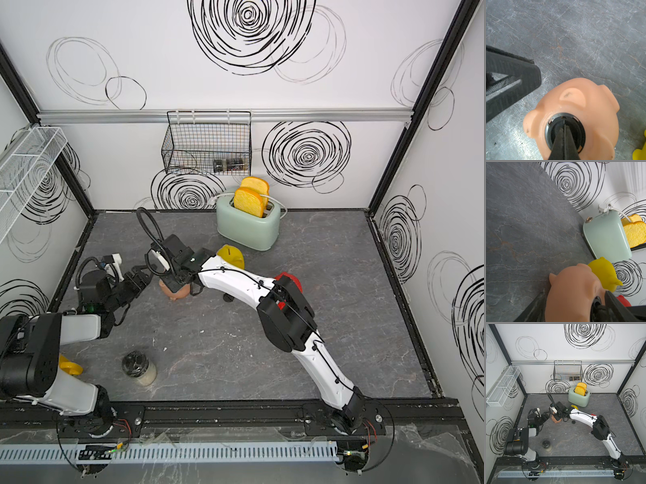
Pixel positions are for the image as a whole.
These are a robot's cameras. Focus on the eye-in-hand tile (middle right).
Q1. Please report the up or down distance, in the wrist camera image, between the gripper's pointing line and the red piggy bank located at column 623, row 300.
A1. Down: 29.1 cm

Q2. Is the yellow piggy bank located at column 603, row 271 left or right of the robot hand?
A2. Right

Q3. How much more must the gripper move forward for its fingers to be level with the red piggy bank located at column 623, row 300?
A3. Approx. 17.6 cm

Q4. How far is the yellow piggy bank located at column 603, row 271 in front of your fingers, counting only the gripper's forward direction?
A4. Approx. 15.1 cm

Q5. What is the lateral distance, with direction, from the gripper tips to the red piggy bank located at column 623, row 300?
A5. Right: 21.0 cm

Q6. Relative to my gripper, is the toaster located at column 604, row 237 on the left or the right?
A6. Right

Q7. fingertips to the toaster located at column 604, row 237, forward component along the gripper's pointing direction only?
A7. Approx. 27.6 cm

